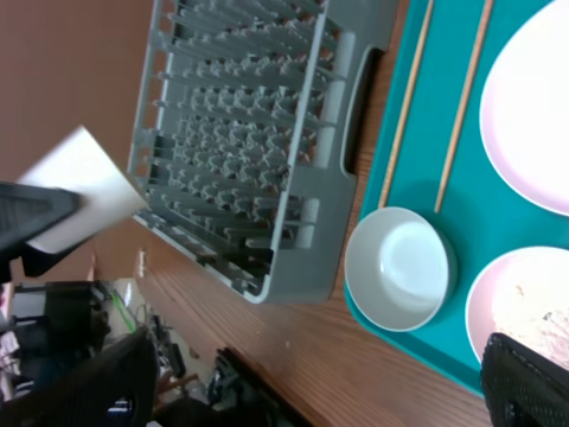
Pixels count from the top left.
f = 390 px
1. Ignore everything else; how wide is the bowl at (398,253)?
~115 mm
2. Need the farther of the bowl at (398,253) and the white dish at (549,165) from the camera.
the bowl
